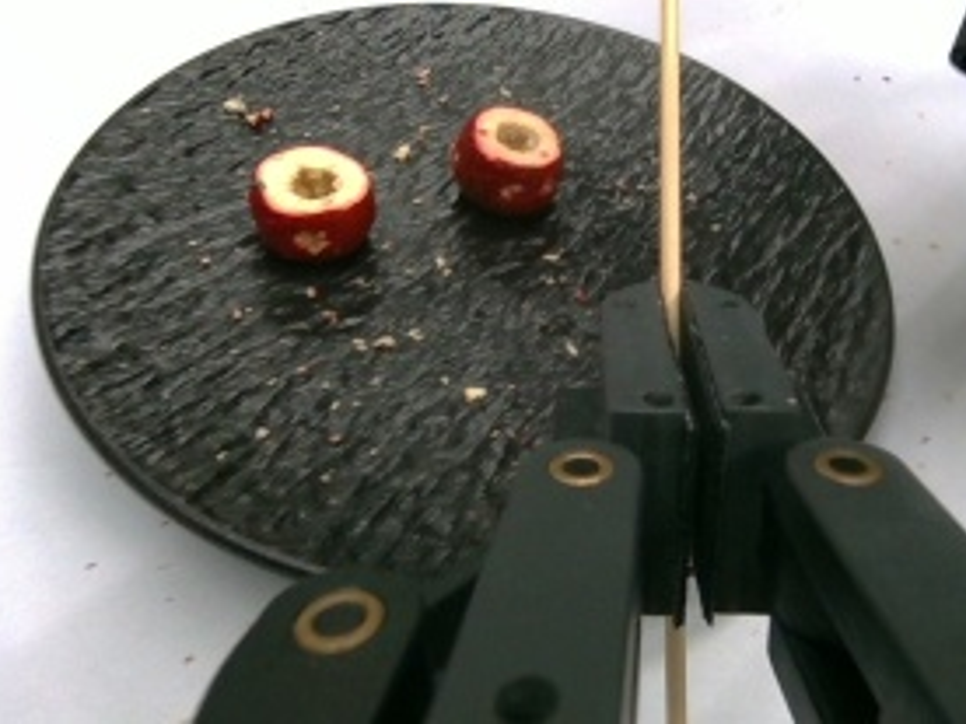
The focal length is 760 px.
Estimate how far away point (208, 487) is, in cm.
13.6
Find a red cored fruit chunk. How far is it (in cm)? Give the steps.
Position in the image: (309, 197)
Edges: (250, 204), (372, 204)
Apparent size = 372 - 250 = 122 px
True size: about 2.8 cm
Distance = focal length * true size / apparent size = 760 * 2.8 / 122 = 17.4 cm
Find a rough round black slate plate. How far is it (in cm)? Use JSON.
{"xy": [264, 379], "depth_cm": 16.2}
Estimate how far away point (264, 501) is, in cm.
13.7
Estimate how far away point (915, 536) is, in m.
0.06
